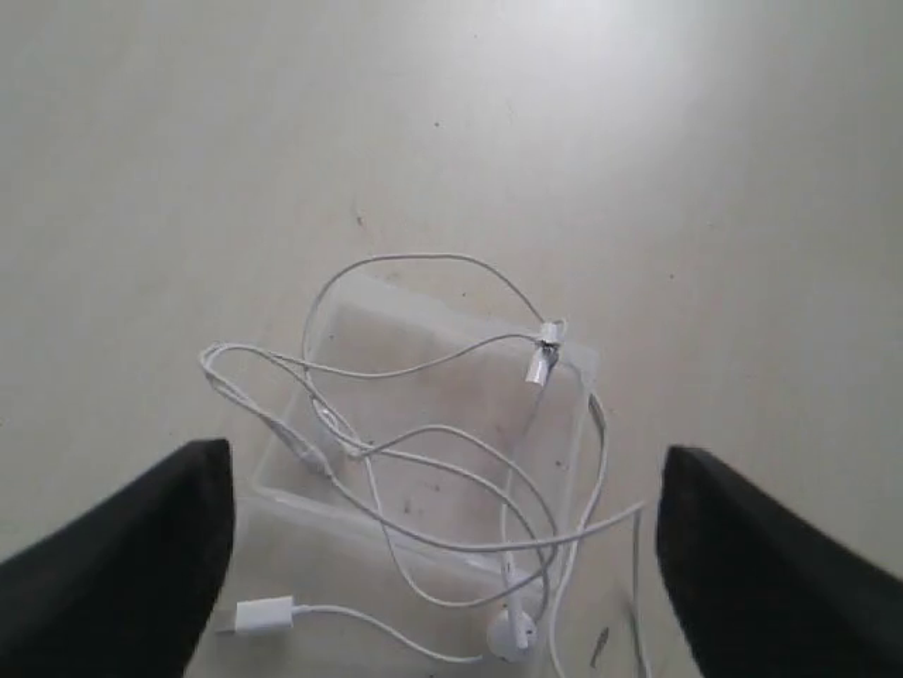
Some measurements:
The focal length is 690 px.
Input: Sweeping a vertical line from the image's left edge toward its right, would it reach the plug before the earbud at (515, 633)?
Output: Yes
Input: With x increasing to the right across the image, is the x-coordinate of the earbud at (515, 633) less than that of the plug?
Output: No
